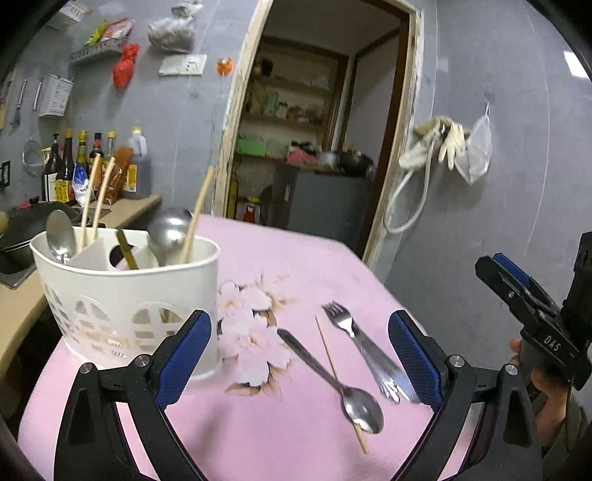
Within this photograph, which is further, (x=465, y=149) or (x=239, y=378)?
(x=465, y=149)

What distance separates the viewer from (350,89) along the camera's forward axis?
1636 mm

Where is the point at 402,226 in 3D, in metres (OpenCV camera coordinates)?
(0.458, -0.098, 0.911)

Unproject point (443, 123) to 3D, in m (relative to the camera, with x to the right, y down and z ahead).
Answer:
(0.574, -0.496, 0.654)

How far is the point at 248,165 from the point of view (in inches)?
78.09

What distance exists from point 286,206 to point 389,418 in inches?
48.08

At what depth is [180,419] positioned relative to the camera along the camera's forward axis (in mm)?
128

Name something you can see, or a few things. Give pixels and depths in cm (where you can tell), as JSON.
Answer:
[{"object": "white utensil caddy", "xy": [129, 303], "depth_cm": 11.0}, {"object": "pink flowered cloth", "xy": [296, 259], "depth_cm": 44.8}, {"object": "counter", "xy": [122, 214], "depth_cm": 49.2}, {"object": "open doorway", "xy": [315, 147]}, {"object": "black pot", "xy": [26, 229]}, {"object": "single chopstick", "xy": [331, 357], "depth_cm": 23.8}]

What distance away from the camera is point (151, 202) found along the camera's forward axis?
63.5 cm

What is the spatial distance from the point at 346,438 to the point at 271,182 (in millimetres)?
2111

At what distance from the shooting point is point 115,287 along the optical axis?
0.336 feet

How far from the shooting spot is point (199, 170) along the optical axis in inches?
28.99

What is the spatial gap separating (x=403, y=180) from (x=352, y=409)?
83.8 cm

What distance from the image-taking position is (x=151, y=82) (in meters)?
0.529

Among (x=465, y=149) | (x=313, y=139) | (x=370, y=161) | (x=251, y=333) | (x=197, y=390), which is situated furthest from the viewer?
(x=313, y=139)

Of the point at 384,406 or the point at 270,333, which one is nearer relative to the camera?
the point at 384,406

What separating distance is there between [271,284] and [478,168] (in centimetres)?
74.2

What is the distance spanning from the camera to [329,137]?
1895 mm
